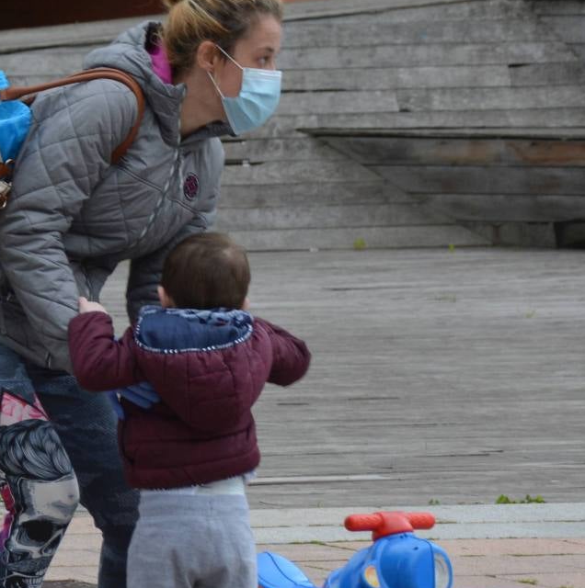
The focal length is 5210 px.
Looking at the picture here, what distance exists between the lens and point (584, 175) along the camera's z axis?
1485 inches

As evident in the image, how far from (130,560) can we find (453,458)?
9142 millimetres

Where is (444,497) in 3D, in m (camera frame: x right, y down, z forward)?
(0.51, 0.68, 17.49)

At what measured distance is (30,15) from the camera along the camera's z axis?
193 ft

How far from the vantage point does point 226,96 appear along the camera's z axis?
10157 mm

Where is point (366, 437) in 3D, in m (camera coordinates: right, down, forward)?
(0.29, 0.56, 20.44)

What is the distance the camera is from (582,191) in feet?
125

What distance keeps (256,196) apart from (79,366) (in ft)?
94.3

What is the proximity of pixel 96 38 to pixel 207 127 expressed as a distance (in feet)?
91.5

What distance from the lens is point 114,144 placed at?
1002 cm

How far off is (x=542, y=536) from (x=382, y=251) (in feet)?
74.6

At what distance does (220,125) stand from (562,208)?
92.4 feet

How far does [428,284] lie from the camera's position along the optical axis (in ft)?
110

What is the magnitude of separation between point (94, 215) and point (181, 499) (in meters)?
0.58

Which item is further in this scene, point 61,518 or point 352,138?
point 352,138

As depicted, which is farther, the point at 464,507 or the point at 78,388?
the point at 464,507

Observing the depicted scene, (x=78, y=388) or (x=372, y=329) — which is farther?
(x=372, y=329)

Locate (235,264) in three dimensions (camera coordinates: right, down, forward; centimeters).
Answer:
(-11, -6, 1006)

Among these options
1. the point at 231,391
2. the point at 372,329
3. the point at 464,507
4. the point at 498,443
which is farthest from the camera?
the point at 372,329

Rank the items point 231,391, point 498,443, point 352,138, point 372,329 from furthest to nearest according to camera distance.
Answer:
point 352,138
point 372,329
point 498,443
point 231,391

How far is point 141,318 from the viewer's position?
397 inches

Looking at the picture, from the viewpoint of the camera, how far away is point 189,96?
10234 mm

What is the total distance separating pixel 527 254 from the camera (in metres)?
38.0
